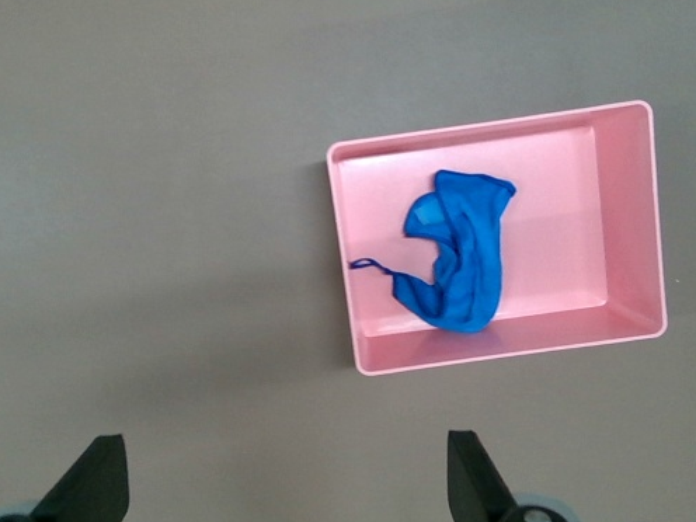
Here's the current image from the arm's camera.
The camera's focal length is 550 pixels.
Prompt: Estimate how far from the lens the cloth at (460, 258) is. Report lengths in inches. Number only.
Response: 24.5

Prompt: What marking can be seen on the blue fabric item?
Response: It has a small lighter blue patch near its left edge.

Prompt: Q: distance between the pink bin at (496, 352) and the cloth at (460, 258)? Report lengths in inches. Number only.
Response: 4.4

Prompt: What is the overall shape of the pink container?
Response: Rectangular with rounded corners

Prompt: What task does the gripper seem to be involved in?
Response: Picking up or placing a cloth item

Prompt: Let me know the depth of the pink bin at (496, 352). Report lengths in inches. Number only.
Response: 23.0

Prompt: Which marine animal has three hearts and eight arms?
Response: An octopus

